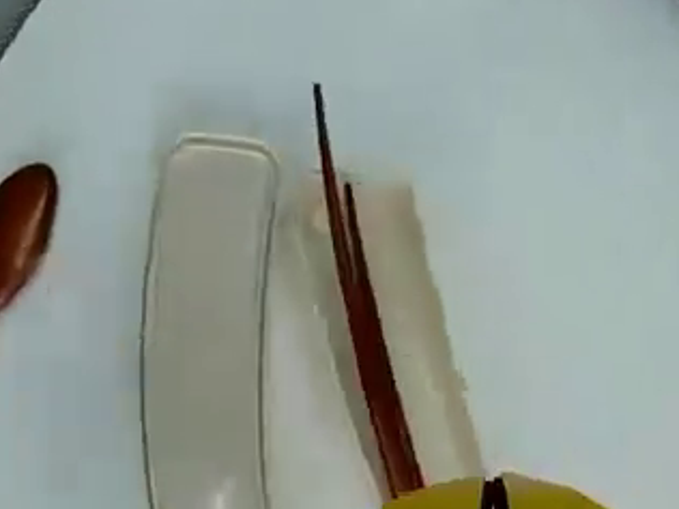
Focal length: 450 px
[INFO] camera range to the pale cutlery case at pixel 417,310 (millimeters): 197
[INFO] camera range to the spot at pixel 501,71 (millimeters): 239
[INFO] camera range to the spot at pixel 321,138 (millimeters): 198
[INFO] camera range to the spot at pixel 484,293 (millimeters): 211
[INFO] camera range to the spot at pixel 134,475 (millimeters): 161
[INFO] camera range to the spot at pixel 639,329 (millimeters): 233
